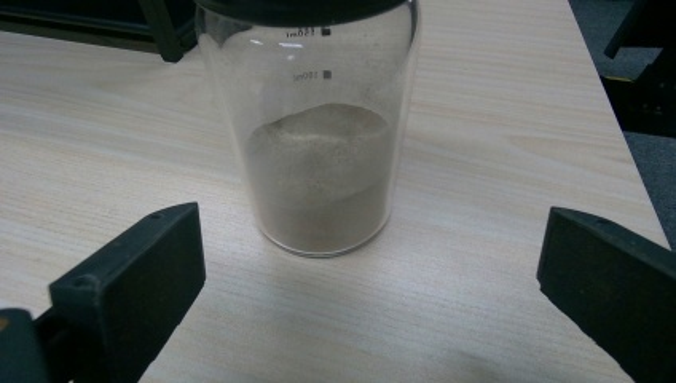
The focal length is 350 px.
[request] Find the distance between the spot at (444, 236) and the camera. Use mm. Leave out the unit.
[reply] 147
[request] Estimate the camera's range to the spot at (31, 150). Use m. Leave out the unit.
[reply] 0.181
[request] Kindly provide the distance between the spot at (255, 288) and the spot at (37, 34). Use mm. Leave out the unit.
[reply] 288
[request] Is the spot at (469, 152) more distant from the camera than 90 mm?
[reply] Yes.
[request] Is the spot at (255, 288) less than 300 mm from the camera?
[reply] Yes.
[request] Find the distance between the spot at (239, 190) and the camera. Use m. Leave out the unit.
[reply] 0.164
